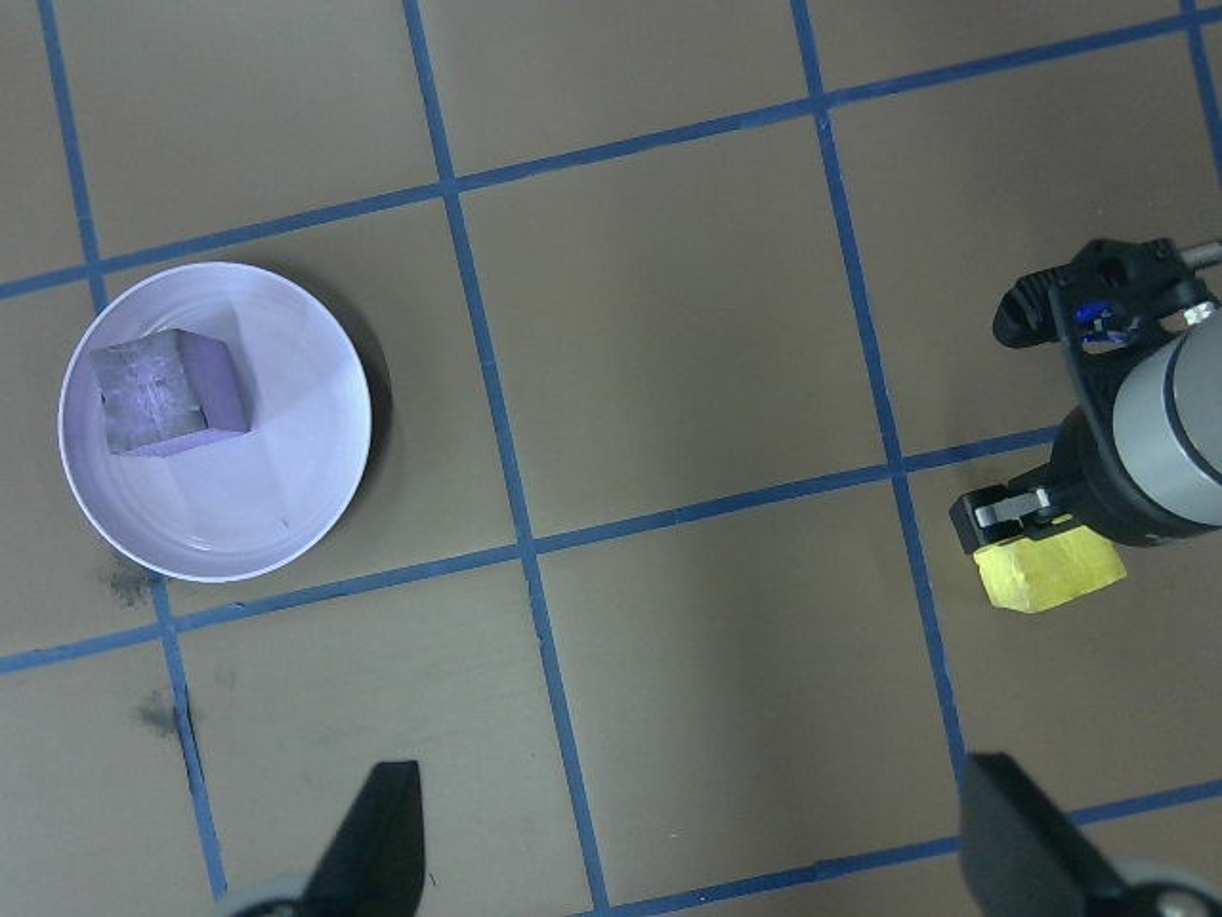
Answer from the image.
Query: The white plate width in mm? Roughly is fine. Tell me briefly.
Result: Looks like 197 millimeters.
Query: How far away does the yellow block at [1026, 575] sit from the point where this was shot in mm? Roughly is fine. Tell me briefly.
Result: It's about 496 millimeters away.
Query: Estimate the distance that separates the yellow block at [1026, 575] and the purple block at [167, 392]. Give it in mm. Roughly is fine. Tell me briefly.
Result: It comes to 503 millimeters.
